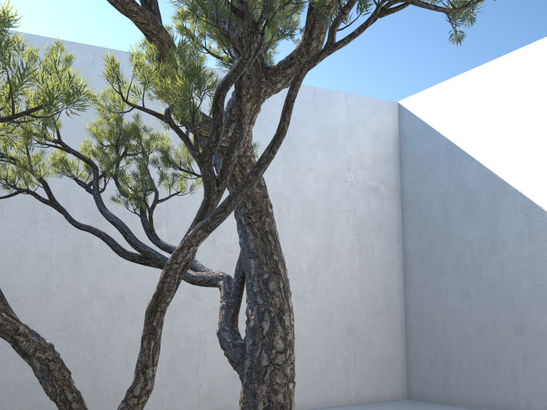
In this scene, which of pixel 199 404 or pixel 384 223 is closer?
pixel 199 404

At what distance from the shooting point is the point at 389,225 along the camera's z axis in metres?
5.97

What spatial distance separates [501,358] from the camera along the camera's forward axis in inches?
194

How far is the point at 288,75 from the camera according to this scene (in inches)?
72.2

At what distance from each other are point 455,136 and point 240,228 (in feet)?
13.2

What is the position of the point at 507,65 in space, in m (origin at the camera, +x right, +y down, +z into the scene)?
(1.80, -1.06, 5.17)

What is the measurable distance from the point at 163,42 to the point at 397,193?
4623 mm

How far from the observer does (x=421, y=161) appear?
589cm

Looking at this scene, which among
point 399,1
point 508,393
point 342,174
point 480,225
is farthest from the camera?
point 342,174

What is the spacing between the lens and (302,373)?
17.2 feet

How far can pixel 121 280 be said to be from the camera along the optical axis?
4612 mm

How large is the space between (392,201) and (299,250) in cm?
114

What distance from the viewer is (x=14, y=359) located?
415cm

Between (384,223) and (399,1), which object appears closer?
(399,1)

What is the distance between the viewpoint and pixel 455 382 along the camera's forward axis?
17.4 feet

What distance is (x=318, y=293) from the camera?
5455 millimetres

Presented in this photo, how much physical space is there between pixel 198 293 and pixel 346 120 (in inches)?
83.3

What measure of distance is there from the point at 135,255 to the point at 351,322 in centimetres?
369

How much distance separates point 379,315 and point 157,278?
6.96 feet

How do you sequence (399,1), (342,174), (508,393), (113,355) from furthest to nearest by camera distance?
(342,174), (508,393), (113,355), (399,1)

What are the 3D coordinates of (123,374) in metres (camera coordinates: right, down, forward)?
(-1.07, 1.20, 4.50)

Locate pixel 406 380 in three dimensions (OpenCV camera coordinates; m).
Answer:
(1.21, 1.60, 5.80)

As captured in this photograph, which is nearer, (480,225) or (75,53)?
(75,53)
